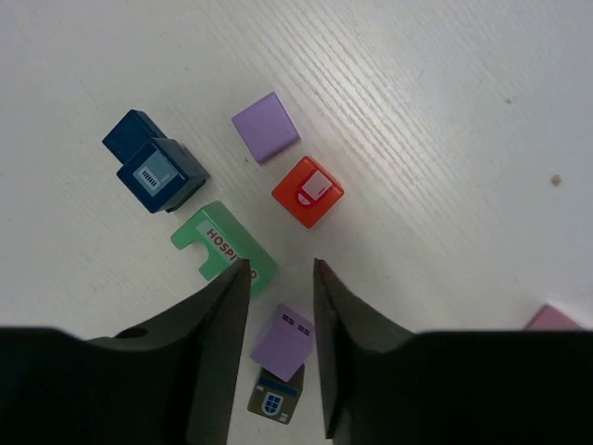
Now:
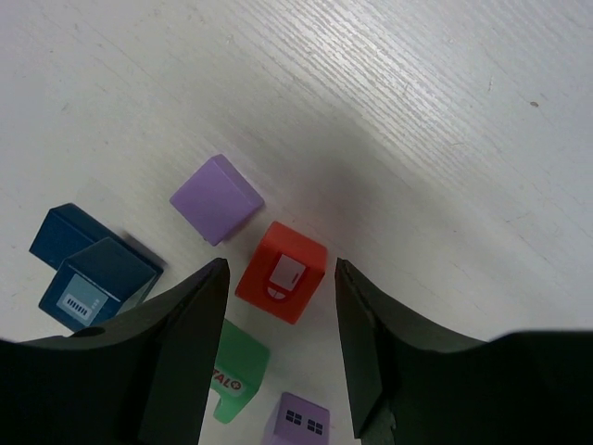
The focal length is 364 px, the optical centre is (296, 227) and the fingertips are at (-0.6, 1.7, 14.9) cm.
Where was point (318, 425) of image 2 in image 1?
[306, 330]
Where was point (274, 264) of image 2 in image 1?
[309, 176]
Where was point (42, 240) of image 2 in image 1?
[116, 134]
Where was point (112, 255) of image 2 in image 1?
[178, 151]
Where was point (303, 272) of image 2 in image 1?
[329, 187]
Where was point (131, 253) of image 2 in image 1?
[189, 156]
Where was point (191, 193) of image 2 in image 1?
[248, 116]
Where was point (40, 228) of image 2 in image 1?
[117, 124]
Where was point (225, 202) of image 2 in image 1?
[274, 128]
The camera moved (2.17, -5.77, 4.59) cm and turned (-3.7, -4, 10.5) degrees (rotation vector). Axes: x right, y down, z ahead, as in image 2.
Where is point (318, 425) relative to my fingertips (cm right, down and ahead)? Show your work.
Same point in image 1: (306, 330)
Lens distortion: small
With the camera's turn undone = (306, 330) rotated by (3.7, 4, -10.5) degrees = (347, 300)
Parallax in y = 300 - 425 = -125 px
Pixels from centre = 300 - 227 = 73 px
Depth = (focal length · move down - pixels from centre · move ahead) / parallax = (364 · (-5.77) - 73 · 4.59) / (-125) = (-2100.28 - 335.07) / (-125) = -2435.35 / (-125) = 19.5 cm
Right of the camera = (x - centre x) · depth / focal length = (318 - 296) · 19.5 / 364 = 1.2 cm
Down from the camera = (y - centre y) · depth / focal length = (425 - 227) · 19.5 / 364 = 10.6 cm
Offset = (right, down, depth) - fingertips = (1.2, 10.6, 19.5) - (-0.6, 1.7, 14.9) = (1.8, 8.9, 4.6) cm
If I closed now, would that point be between the fingertips? no
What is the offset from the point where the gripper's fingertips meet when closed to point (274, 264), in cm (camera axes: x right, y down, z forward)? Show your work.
Same point in image 1: (309, 176)
Lens distortion: small
With the camera's turn undone = (309, 176) rotated by (3.7, 4, -10.5) degrees = (323, 148)
Parallax in y = 148 - 264 = -116 px
Pixels from centre = 148 - 227 = -79 px
Depth = (focal length · move down - pixels from centre · move ahead) / parallax = (364 · (-5.77) - (-79) · 4.59) / (-116) = (-2100.28 - (-362.61)) / (-116) = -1737.67 / (-116) = 15.0 cm
Right of the camera = (x - centre x) · depth / focal length = (274 - 296) · 15.0 / 364 = -0.9 cm
Down from the camera = (y - centre y) · depth / focal length = (264 - 227) · 15.0 / 364 = 1.5 cm
Offset = (right, down, depth) - fingertips = (-0.9, 1.5, 15.0) - (-0.6, 1.7, 14.9) = (-0.3, -0.2, 0.1) cm
If I closed now, would that point be between the fingertips? yes
